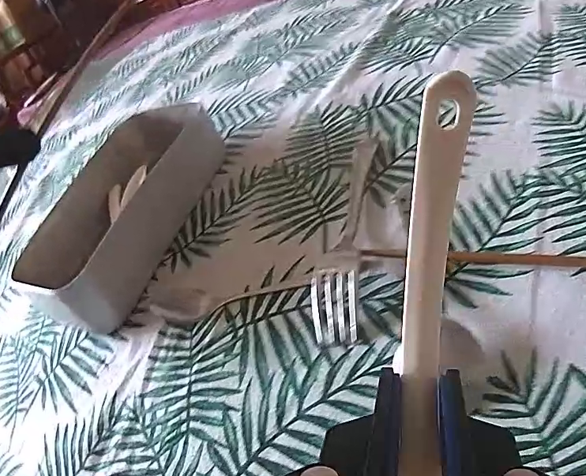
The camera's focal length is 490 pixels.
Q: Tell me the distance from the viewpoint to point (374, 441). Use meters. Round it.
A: The camera is 0.09 m from point (374, 441).
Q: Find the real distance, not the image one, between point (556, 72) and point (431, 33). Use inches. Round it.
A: Best guess: 6 in.
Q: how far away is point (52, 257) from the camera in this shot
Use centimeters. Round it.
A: Approximately 40 cm.
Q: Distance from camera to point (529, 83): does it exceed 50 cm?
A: No.
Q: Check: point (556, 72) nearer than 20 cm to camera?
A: No.
